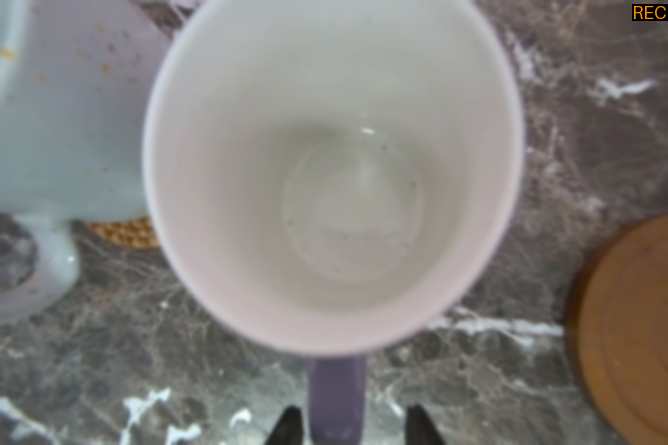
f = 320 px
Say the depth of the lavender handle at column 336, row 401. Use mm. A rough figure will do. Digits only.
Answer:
81
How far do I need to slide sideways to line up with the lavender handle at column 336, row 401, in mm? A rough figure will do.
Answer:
3 left
